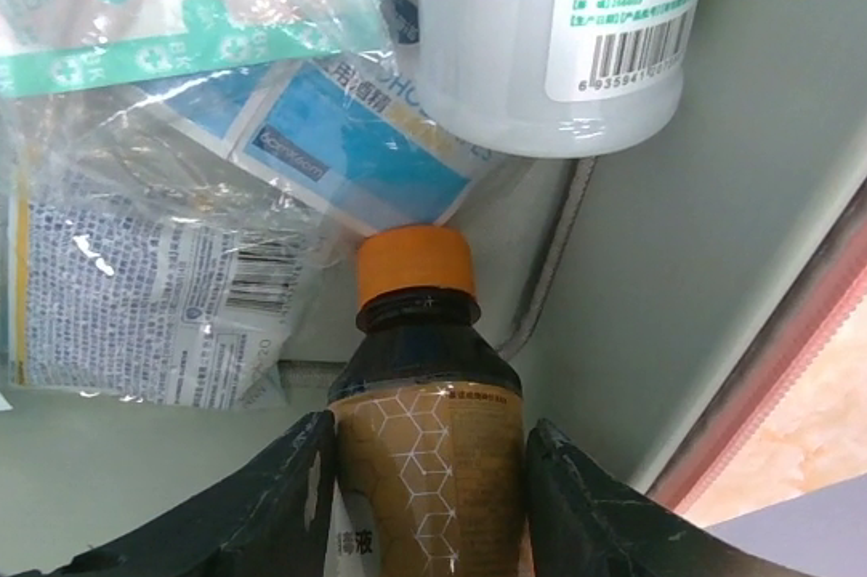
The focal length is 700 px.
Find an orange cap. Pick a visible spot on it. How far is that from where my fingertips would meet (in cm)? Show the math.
Where the fingertips would meet: pixel (426, 438), depth ~ 14.9 cm
Orange cap: pixel (417, 255), depth ~ 14.5 cm
Ahead = object depth - fingertip depth = 14.5 - 14.9 = -0.4 cm
Right of the fingertips ~ -0.2 cm
Down from the fingertips ~ -3.9 cm
Straight-line distance = sqrt(ahead**2 + right**2 + down**2) = sqrt((-0.4)**2 + (-0.2)**2 + (-3.9)**2) = 3.9 cm
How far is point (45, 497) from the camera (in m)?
0.170
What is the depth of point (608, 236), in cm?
14.5
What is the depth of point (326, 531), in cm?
13.4
